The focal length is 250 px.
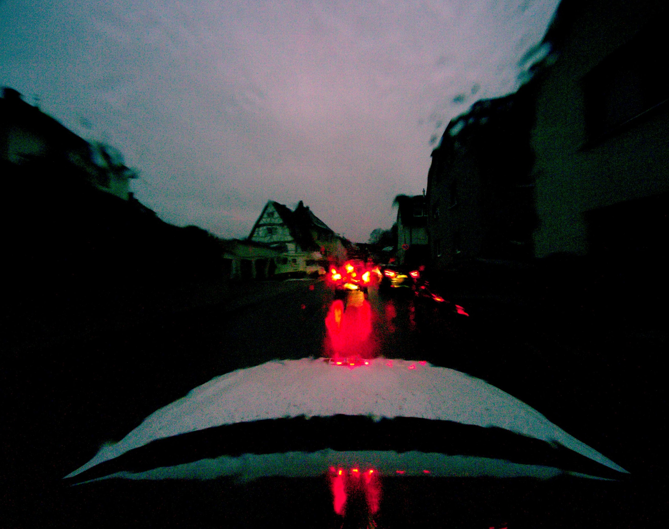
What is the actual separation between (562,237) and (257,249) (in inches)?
1018

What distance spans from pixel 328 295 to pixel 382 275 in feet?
10.7

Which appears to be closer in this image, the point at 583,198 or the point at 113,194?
the point at 583,198

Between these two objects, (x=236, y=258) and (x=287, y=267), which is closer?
(x=236, y=258)

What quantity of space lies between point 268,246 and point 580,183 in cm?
2799

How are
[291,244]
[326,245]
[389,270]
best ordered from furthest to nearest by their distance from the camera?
[326,245] > [291,244] > [389,270]

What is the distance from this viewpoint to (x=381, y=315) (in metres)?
7.46

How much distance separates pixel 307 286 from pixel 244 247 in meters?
11.5

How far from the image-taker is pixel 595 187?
4969mm

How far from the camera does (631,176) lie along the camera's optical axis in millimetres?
4344

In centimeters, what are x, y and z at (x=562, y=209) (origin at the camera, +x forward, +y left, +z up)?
(574, -511, 122)

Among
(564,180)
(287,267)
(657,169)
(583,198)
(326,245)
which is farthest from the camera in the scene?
(326,245)

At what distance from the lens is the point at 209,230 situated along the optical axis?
9.28m

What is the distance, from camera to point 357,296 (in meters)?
11.8

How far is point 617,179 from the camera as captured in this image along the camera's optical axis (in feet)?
15.0

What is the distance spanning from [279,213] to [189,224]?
2843 cm

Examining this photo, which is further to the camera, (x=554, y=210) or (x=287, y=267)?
(x=287, y=267)

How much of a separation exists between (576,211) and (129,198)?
9.88 metres

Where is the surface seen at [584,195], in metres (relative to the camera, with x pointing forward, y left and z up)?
(5.21, -5.10, 1.39)

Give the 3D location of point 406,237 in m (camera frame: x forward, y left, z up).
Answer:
(32.17, -8.59, 3.26)

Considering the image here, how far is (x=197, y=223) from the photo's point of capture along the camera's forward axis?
8.74 metres

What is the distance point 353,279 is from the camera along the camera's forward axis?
11.9 m

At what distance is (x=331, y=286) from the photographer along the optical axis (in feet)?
39.1
